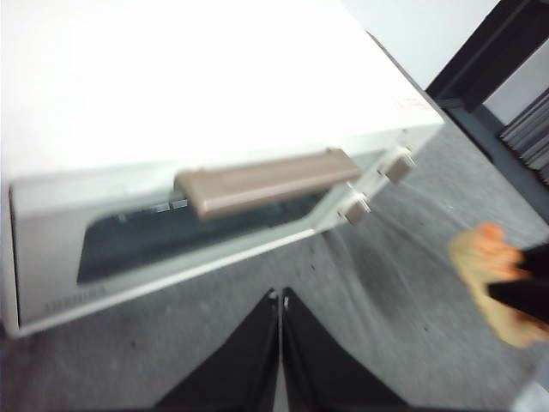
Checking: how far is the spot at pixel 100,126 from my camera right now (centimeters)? 18.5 centimetres
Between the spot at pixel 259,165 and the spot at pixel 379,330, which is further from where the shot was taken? the spot at pixel 379,330
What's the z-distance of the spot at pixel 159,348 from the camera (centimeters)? 33.5 centimetres
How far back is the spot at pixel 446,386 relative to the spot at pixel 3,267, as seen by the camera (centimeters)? 24.8 centimetres
